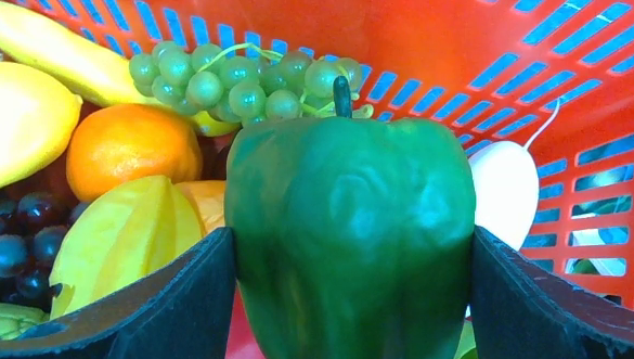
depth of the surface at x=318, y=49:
25.2 cm
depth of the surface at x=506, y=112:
26.7 cm
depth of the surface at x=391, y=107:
29.7 cm
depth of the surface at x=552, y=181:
26.5 cm
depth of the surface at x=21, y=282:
24.2 cm
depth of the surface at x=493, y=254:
10.7 cm
